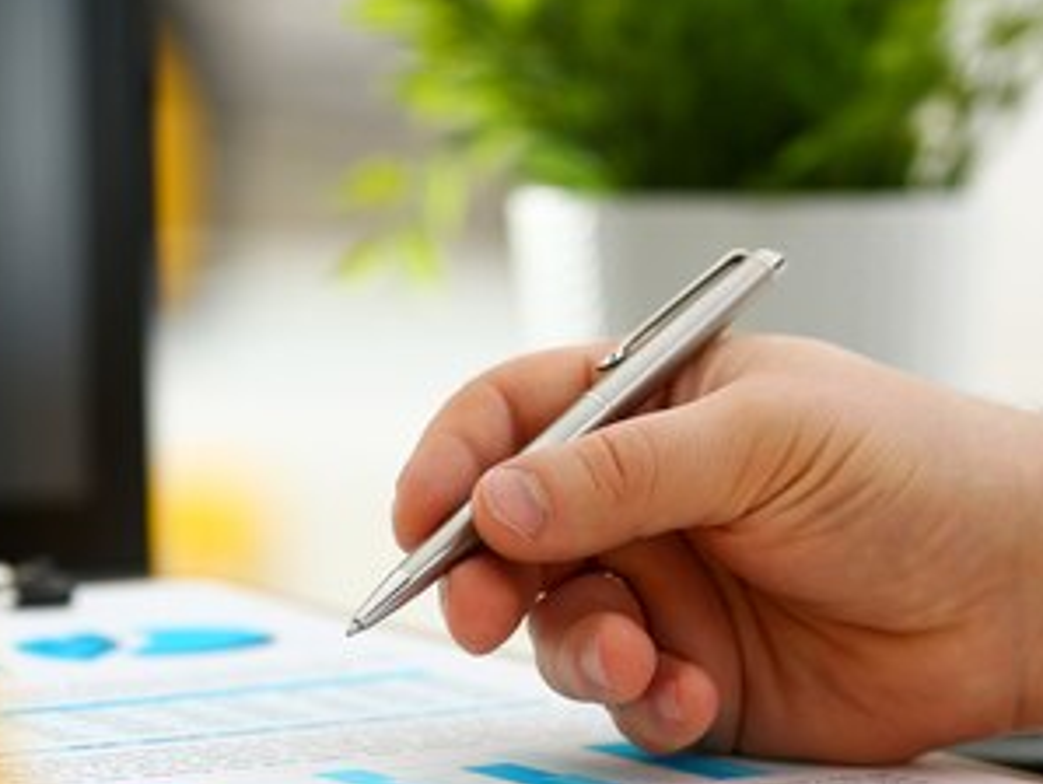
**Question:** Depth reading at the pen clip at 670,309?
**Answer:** From where the picture was taken, the pen clip at 670,309 is about 1.054 m away.

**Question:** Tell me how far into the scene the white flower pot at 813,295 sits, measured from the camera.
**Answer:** The white flower pot at 813,295 sits 1.351 m from the camera.

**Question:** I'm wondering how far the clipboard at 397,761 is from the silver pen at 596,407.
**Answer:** The distance of the silver pen at 596,407 from the clipboard at 397,761 is about 0.096 m.

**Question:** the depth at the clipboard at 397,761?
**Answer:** Measured from the camera, the clipboard at 397,761 is 0.998 m away.

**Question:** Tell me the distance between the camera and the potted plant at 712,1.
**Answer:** Looking through the camera, the potted plant at 712,1 is about 1.372 m away.

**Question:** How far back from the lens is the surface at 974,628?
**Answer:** The depth of the surface at 974,628 is 1.029 m.

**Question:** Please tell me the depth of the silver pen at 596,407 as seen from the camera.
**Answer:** The distance between the lens and the silver pen at 596,407 is 1.042 m.

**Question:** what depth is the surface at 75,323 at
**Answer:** From where the picture was taken, the surface at 75,323 is about 1.321 m away.

